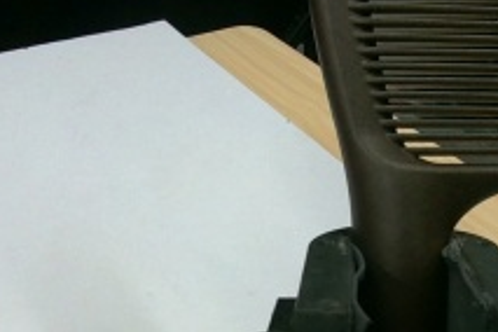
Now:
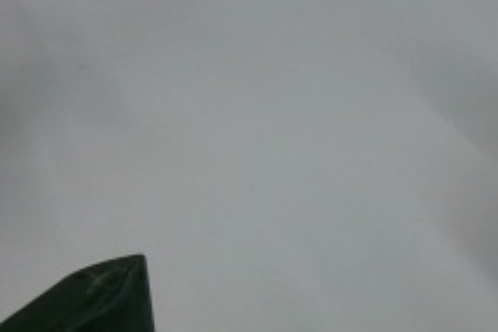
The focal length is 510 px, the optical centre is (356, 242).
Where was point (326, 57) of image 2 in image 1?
[16, 288]
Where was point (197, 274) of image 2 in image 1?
out of view
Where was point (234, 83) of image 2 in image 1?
out of view
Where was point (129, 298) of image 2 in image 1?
on the gripper
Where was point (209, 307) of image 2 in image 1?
out of view
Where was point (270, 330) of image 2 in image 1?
out of view
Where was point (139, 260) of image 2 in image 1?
on the gripper
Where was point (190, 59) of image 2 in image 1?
out of view
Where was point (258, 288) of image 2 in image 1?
out of view
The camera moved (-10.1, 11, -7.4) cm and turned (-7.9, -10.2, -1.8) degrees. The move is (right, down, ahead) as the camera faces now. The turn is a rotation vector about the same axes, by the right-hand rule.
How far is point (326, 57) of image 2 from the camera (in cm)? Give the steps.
In image 1: (16, 288)
Lens distortion: small
Corrected for the turn = (16, 288) rotated by (7.9, 10.2, 1.8) degrees = (135, 208)
Shift in x = 135 − 326 = -191 px
Pixels from centre = 135 − 356 = -221 px
Depth = (focal length × move right − pixels from centre × move ahead) / shift = (510 × (-10.1) − (-221) × (-7.4)) / (-191) = (-5151 − 1635.4) / (-191) = -6786.4 / (-191) = 35.5 cm
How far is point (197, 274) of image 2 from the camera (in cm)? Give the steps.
In image 1: out of view, so can't triangulate
Depth ≈ 24.7 cm
